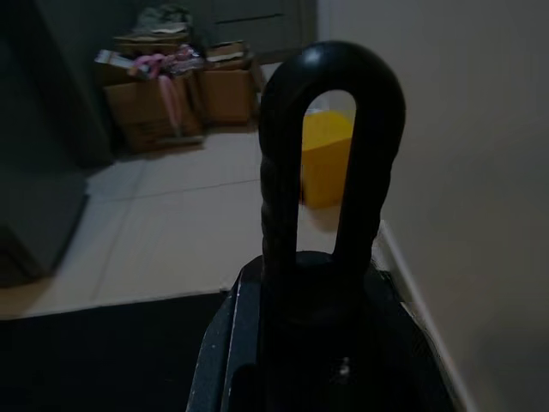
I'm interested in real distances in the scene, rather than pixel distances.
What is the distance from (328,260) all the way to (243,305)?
0.071 feet

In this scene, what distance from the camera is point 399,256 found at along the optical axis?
905 mm

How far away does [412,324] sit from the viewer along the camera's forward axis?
74mm

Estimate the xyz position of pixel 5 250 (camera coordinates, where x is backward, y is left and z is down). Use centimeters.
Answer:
(-95.1, 74.0, 12.9)

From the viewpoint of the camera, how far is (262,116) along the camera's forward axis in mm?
67

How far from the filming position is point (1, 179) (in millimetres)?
922

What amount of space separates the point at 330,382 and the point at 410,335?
0.064 feet

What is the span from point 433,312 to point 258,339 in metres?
0.801

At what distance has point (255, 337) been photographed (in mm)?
67

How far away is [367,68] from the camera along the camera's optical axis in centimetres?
6.1

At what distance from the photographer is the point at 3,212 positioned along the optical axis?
0.909 meters

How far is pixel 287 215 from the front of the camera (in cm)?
6.8

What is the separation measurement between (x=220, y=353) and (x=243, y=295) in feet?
0.044

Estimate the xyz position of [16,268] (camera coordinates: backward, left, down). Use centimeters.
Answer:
(-100.3, 74.8, 18.8)

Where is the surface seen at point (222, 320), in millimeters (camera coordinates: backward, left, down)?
(-74, 11, 25)

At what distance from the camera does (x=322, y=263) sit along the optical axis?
0.260 ft
